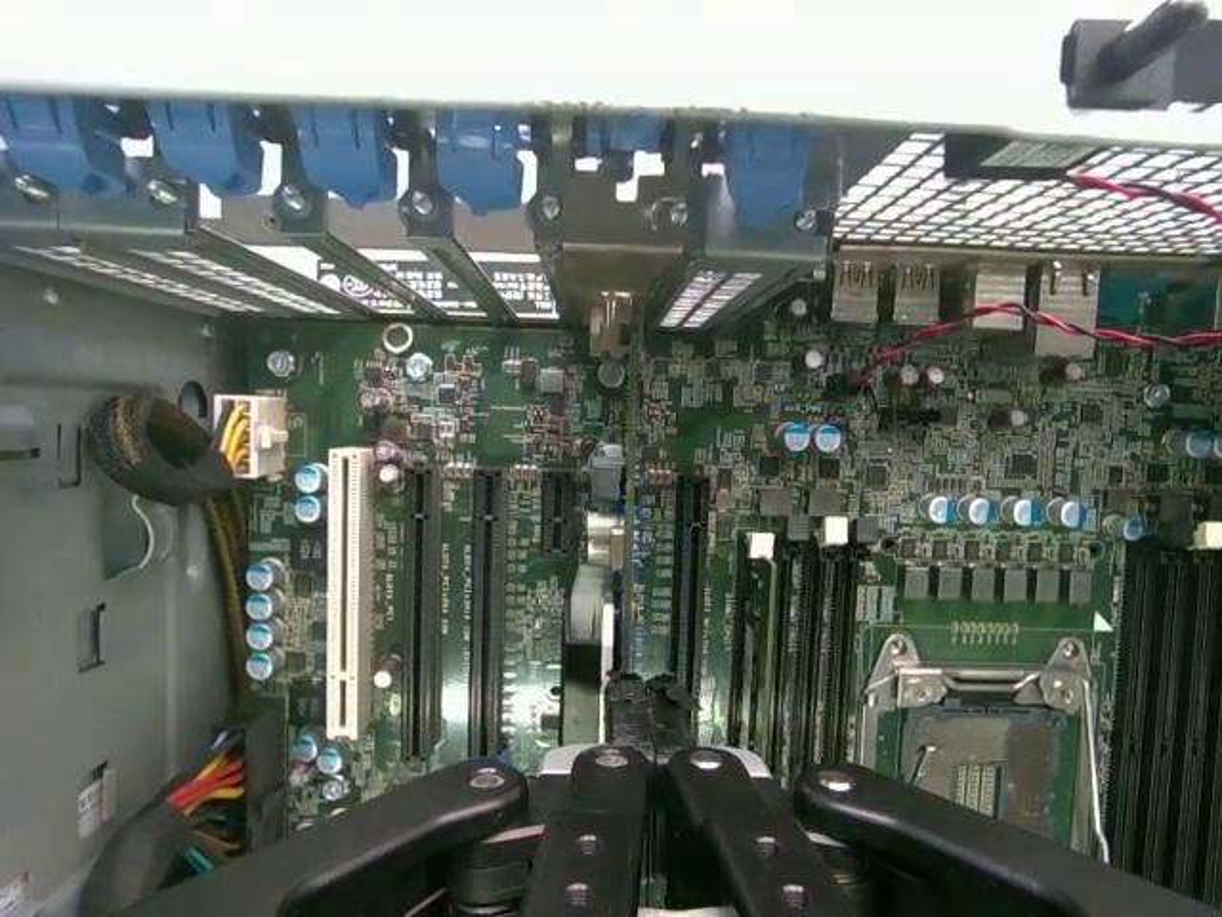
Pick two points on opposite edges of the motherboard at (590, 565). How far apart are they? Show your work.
True span: about 27.4 cm
Edges: (251, 554), (1125, 583)
Span in the image = sqrt((1125 - 251)^2 + (583 - 554)^2) = 874 px
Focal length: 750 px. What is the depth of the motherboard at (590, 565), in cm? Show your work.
Distance = focal length * true span / span in the image = 750 * 27.4 / 874 = 23.5 cm
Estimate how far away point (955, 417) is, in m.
0.232
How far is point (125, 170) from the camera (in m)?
0.114
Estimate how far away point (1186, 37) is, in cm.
7.3
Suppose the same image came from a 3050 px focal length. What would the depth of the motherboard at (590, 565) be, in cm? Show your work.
Distance = focal length * true span / span in the image = 3050 * 27.4 / 874 = 95.6 cm
